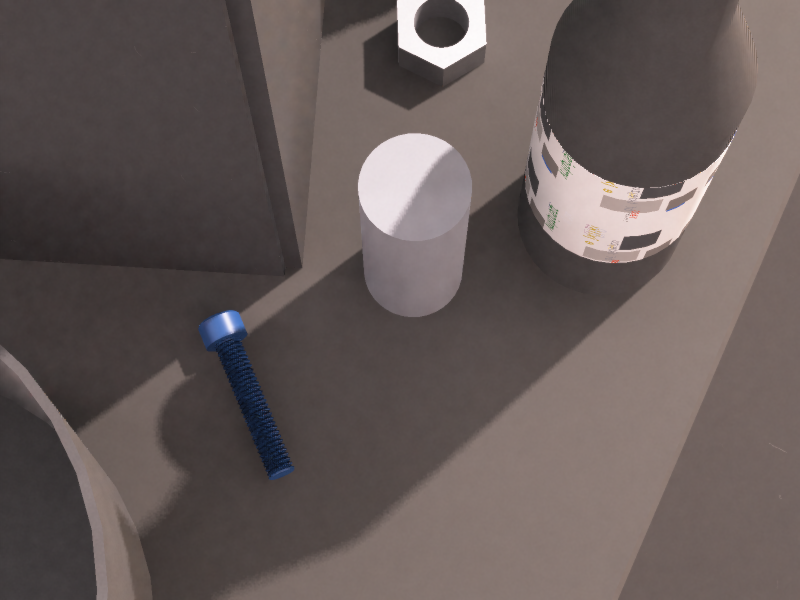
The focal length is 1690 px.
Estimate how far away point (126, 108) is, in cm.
46.5
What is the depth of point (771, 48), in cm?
63.7
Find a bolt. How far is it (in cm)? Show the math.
Location: (246, 389)
Opposite edges: (215, 314), (283, 476)
Span in the image = √((283 − 215)² + (476 − 314)²) = 176 px
True span ≈ 6.2 cm
Depth = focal length × true span ÷ span in the image = 1690 × 6.2 ÷ 176 = 59.5 cm
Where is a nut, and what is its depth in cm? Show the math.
Location: (436, 58)
Opposite edges: (398, 43), (485, 43)
Span in the image = 485 − 398 = 87 px
True span ≈ 3.2 cm
Depth = focal length × true span ÷ span in the image = 1690 × 3.2 ÷ 87 = 62.2 cm
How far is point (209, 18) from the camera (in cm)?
40.6
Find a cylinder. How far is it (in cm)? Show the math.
Location: (414, 223)
Opposite edges: (361, 225), (467, 225)
Span in the image = 467 − 361 = 106 px
True span ≈ 3.3 cm
Depth = focal length × true span ÷ span in the image = 1690 × 3.3 ÷ 106 = 52.6 cm
